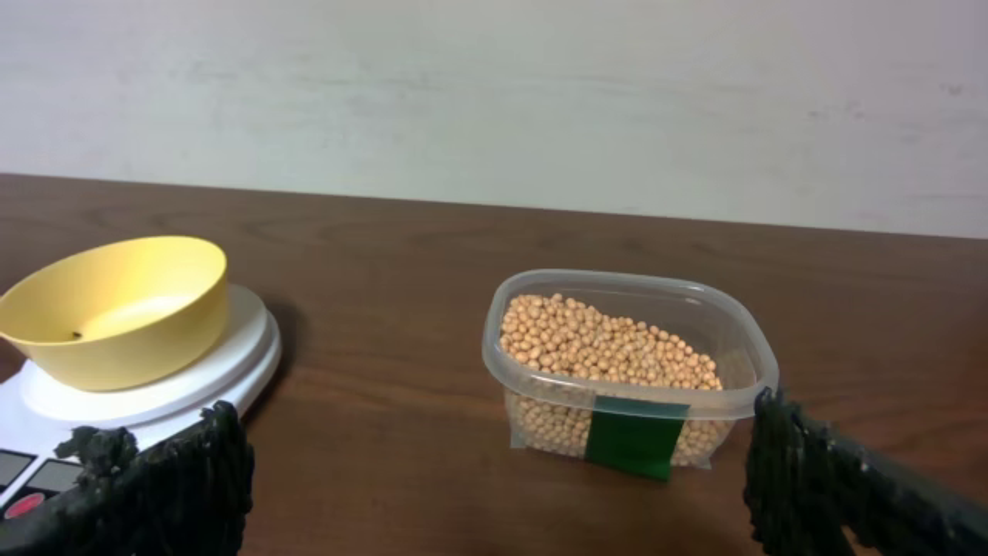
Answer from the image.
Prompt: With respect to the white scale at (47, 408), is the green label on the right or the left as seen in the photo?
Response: Right.

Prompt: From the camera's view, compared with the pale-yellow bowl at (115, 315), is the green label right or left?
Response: Right.

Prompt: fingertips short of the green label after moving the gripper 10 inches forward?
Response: No.

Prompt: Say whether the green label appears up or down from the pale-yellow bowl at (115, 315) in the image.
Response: Down.

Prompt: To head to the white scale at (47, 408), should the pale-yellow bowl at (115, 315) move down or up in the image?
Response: Down.

